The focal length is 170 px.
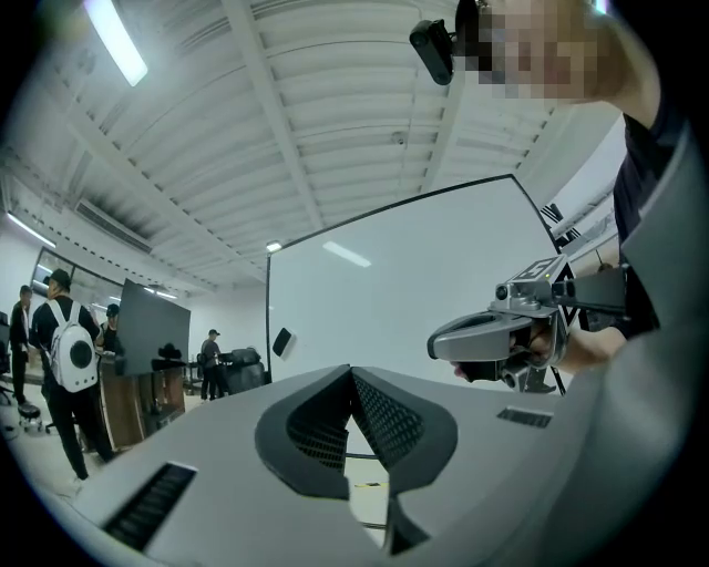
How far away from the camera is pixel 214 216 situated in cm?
188.4

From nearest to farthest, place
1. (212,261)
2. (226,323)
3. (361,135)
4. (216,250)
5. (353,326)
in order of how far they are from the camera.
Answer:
(353,326), (361,135), (216,250), (212,261), (226,323)

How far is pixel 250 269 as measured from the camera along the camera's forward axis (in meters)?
3.274

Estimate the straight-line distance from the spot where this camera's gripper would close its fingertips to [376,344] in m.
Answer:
0.439

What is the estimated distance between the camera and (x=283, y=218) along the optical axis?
2276 mm

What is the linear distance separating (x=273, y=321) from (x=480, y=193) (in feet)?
3.332

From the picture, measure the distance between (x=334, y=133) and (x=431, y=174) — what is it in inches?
48.92

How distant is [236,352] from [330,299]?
1.416 meters

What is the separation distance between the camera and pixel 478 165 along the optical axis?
5.530 feet

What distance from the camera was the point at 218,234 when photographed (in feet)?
7.354

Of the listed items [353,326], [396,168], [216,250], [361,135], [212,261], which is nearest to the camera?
[353,326]

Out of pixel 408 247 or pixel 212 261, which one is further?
pixel 212 261

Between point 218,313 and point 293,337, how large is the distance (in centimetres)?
467.8

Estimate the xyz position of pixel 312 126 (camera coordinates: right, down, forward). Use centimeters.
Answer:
(-35.9, -138.5, 117.3)

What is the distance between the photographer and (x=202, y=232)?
1.982 metres

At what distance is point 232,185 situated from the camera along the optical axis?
153.9 cm

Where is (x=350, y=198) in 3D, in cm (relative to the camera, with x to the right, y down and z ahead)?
(-3.1, -111.1, 214.7)

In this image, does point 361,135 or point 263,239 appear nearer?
point 361,135

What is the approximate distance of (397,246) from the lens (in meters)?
0.582

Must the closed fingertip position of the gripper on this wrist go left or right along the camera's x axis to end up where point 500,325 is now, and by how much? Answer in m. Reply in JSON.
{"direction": "right", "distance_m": 0.135}

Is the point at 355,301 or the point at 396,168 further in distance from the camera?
the point at 396,168

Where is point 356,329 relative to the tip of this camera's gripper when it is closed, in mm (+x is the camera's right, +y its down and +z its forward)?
(3, 113, 441)

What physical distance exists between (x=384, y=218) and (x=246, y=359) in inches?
69.60

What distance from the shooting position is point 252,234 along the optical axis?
96.38 inches

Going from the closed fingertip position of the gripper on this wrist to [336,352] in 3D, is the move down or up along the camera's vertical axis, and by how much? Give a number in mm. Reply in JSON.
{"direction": "down", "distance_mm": 199}

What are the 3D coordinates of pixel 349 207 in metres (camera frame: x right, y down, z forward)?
(-0.048, -1.051, 2.306)

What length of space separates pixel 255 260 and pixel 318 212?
1999mm
